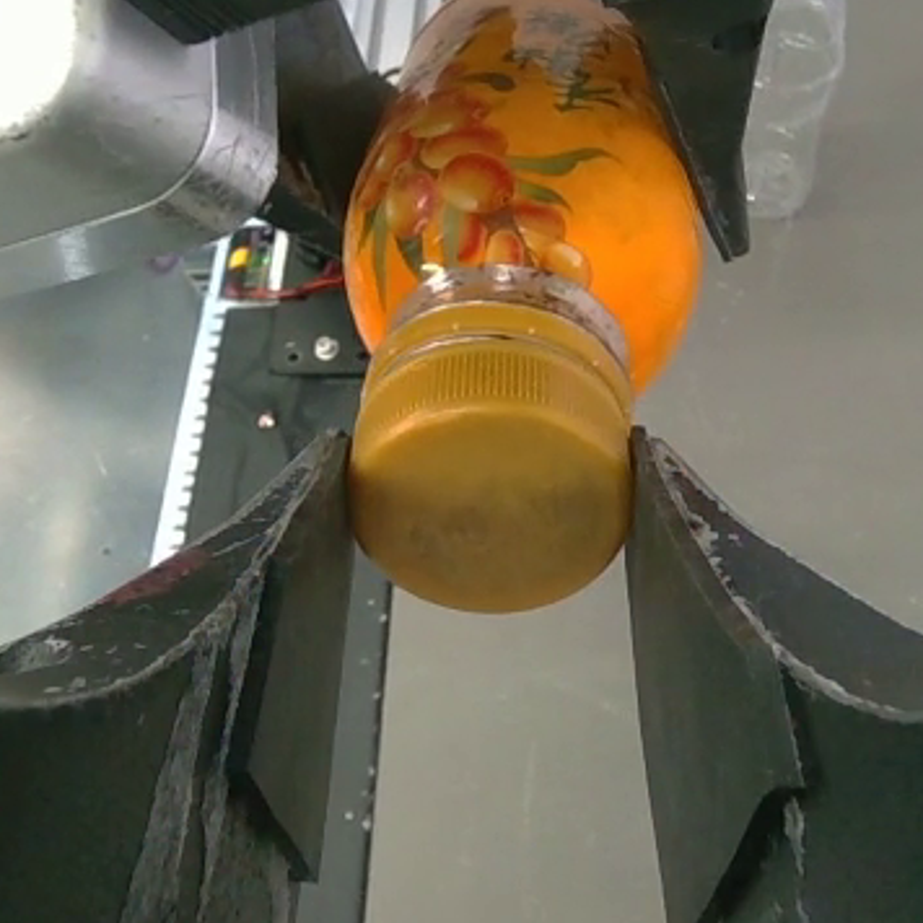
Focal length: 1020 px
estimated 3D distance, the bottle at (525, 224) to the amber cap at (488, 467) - 3.9 cm
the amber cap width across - 3.6 cm
